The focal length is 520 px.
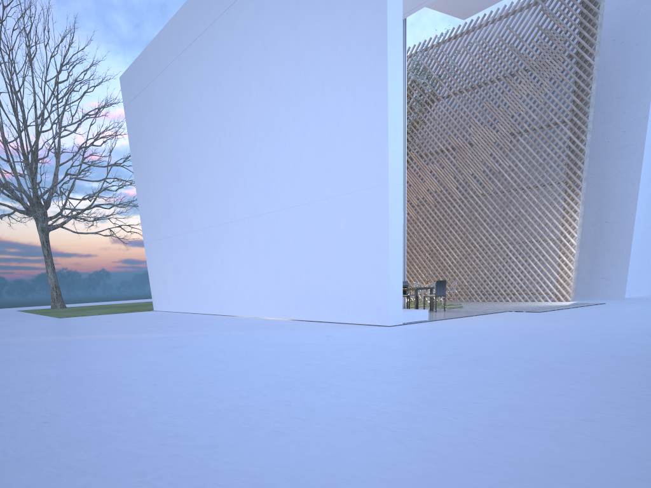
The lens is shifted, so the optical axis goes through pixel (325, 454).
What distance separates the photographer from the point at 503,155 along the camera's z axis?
8.13 m

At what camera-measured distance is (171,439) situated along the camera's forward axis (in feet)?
6.44

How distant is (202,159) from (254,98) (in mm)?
1793

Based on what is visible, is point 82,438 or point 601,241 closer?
point 82,438

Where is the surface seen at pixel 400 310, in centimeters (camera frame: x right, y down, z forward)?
(82, -156, 567)

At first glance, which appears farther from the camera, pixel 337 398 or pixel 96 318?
pixel 96 318

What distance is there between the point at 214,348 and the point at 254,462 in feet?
10.3

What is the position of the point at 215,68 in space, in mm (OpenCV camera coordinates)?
(-1533, -5366, 7269)

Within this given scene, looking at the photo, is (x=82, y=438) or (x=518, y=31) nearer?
(x=82, y=438)

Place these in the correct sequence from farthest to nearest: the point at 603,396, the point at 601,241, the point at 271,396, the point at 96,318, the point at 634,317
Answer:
the point at 96,318, the point at 601,241, the point at 634,317, the point at 271,396, the point at 603,396

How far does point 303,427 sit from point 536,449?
846mm

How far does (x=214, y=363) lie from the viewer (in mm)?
3741

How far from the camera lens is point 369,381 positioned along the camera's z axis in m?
2.83

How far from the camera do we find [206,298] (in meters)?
9.17

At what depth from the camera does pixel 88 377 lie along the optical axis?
3421 mm

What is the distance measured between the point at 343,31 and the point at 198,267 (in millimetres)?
4744

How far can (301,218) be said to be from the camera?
647 centimetres

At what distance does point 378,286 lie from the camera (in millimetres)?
5632

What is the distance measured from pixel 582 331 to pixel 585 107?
4.77 m

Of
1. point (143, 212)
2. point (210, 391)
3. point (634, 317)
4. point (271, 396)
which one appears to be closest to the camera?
point (271, 396)

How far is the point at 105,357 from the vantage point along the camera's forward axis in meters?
4.34

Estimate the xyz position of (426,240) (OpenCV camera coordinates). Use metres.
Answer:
(1.84, -3.89, 9.52)

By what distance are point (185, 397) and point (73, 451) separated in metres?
0.86
